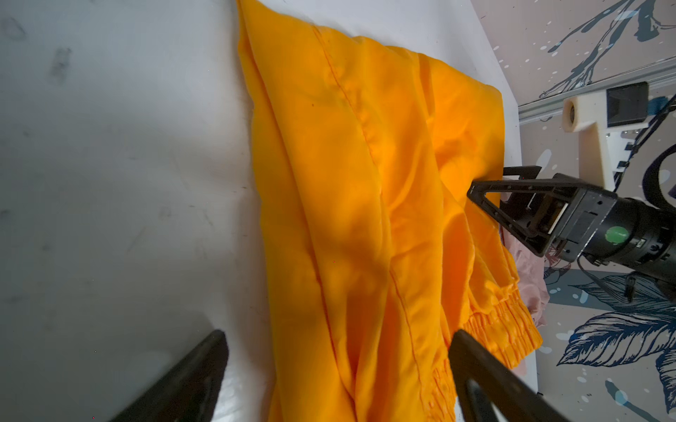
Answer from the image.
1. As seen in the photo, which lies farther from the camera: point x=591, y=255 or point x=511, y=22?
Point x=511, y=22, it's more distant.
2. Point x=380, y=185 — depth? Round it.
Approximately 12 cm.
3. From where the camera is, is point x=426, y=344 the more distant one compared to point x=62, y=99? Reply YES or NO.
YES
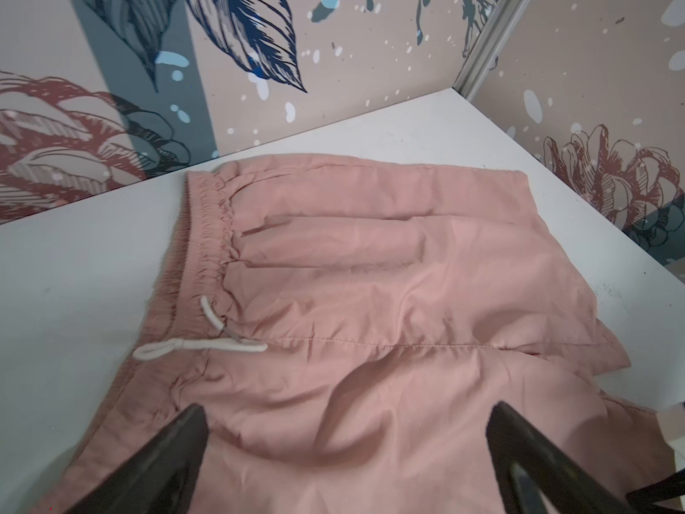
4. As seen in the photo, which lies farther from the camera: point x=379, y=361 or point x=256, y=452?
Point x=379, y=361, it's more distant.
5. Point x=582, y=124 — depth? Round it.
Approximately 52 cm.
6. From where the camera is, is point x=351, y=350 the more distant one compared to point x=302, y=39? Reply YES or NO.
NO
